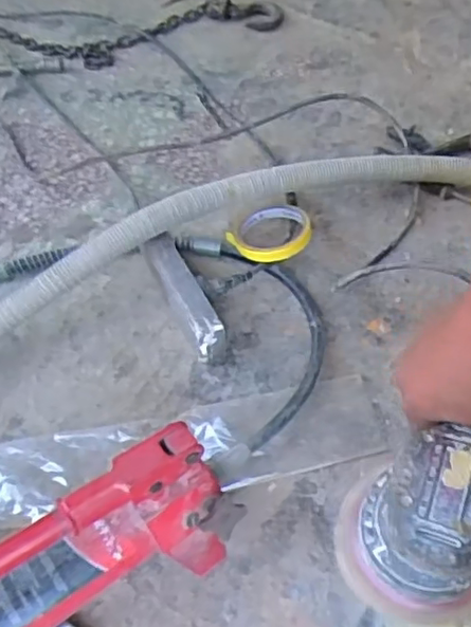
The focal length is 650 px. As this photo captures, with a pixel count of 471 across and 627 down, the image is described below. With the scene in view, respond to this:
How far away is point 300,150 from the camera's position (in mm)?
908

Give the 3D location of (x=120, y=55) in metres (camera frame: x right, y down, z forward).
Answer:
(-0.185, -0.418, 1.094)

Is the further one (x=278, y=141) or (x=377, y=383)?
(x=278, y=141)

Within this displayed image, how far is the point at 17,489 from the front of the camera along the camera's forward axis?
63.4 cm

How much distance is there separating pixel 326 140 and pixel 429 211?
19.8 centimetres

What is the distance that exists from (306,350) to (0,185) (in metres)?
0.50

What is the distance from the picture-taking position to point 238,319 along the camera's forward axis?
73.9 centimetres

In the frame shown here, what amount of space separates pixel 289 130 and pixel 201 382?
435 millimetres

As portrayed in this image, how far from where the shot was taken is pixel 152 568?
581 millimetres

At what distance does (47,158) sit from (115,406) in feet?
1.43

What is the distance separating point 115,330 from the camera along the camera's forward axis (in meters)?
0.74

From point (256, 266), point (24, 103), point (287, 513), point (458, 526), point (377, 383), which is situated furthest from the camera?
point (24, 103)

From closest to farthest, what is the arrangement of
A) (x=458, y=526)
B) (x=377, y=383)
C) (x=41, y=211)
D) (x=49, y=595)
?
(x=458, y=526) < (x=49, y=595) < (x=377, y=383) < (x=41, y=211)

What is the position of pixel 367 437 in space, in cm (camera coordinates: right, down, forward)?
(13.0, 12.2, 63.0)

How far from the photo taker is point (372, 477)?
60.3cm

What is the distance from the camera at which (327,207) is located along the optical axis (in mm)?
836

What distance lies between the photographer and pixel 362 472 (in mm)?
612

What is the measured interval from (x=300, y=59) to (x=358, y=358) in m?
0.58

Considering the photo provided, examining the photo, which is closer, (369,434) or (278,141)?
(369,434)

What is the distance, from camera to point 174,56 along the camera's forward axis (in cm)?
107.7

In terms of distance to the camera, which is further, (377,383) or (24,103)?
(24,103)

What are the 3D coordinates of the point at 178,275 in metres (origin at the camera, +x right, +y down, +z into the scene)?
(-0.060, -0.040, 0.711)

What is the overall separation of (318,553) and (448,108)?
26.30 inches
